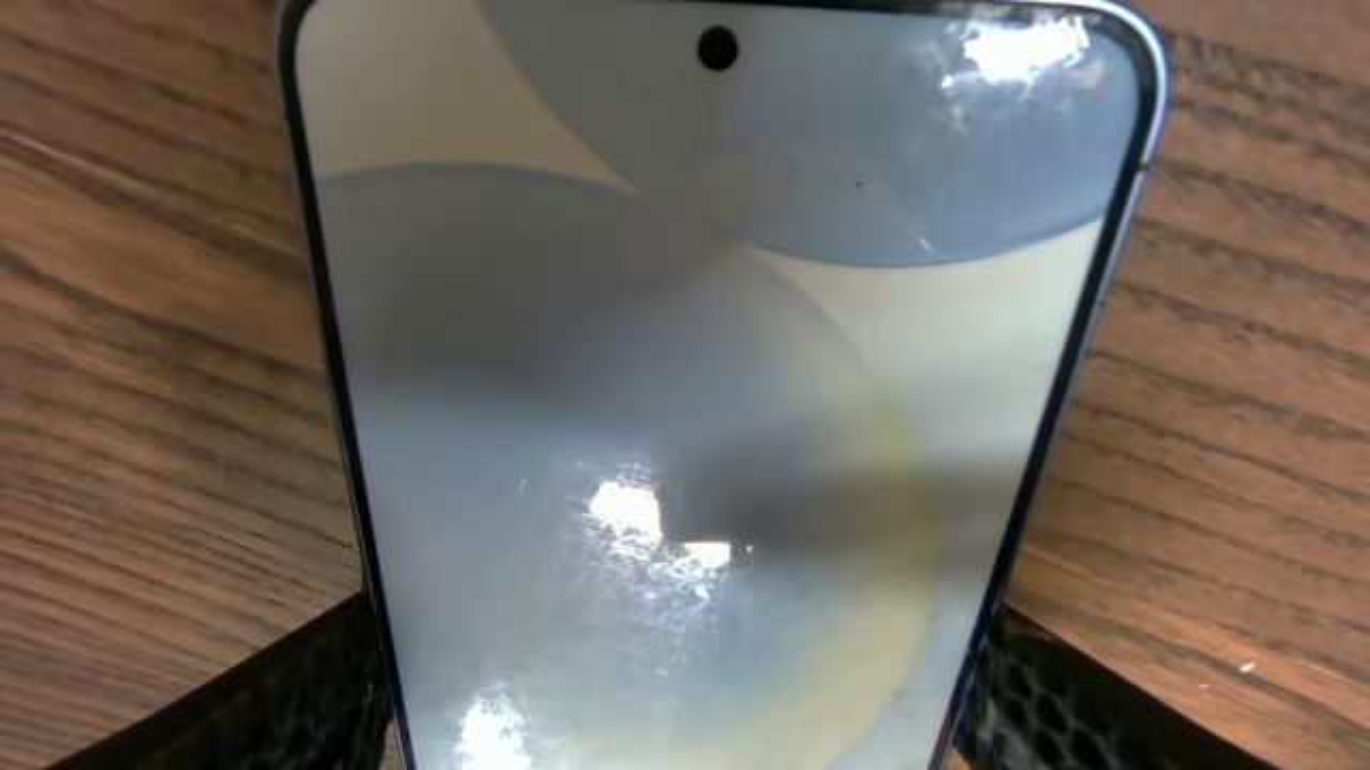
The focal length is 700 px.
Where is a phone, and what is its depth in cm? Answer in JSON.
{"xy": [716, 232], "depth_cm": 6.2}
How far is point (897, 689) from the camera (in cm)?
8.6
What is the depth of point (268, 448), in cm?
8.5
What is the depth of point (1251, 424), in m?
0.081
